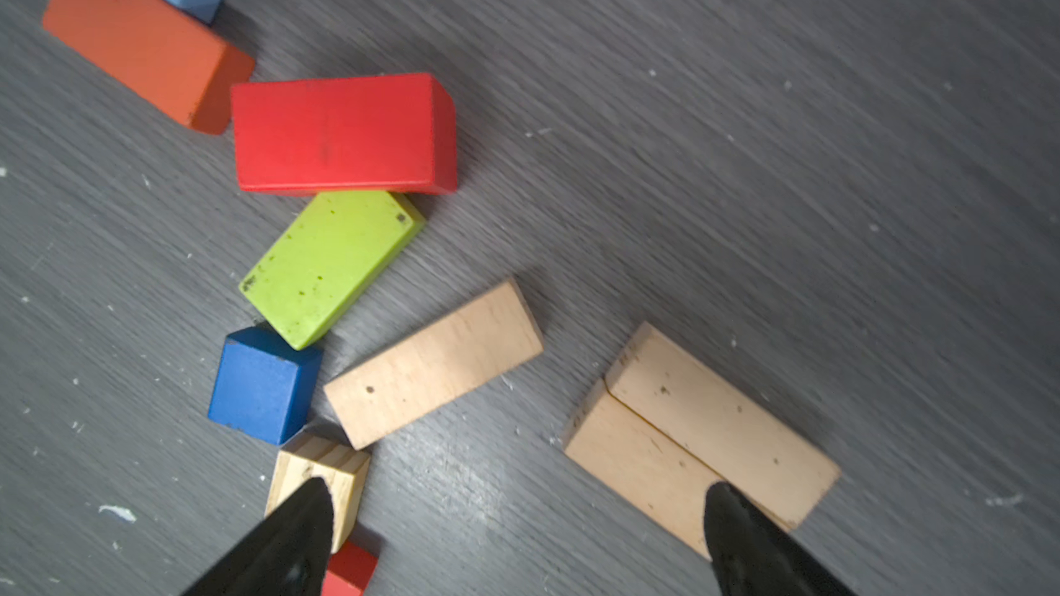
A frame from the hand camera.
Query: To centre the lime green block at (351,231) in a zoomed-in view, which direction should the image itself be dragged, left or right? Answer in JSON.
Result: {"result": "right"}
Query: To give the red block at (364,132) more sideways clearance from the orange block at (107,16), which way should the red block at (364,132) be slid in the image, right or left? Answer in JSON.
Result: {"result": "right"}
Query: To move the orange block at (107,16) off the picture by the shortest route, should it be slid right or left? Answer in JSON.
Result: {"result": "left"}
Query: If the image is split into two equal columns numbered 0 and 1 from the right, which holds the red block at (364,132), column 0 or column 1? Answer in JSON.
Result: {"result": "column 1"}
